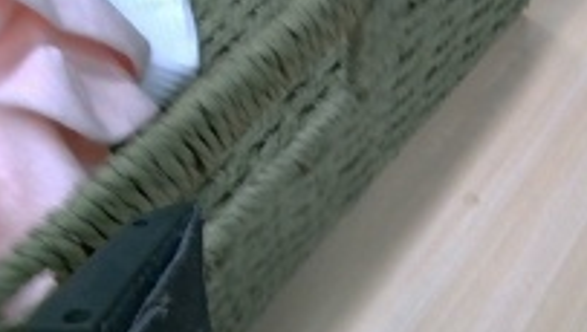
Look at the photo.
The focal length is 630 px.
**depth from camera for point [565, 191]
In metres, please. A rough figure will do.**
Approx. 0.25 metres.

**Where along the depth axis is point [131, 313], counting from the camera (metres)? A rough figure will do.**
Approx. 0.07 metres.

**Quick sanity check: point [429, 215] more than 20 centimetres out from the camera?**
Yes.

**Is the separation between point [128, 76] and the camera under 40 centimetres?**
Yes.

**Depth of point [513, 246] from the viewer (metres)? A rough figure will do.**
Approx. 0.23 metres.

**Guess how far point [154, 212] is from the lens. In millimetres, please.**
Approx. 101 millimetres.

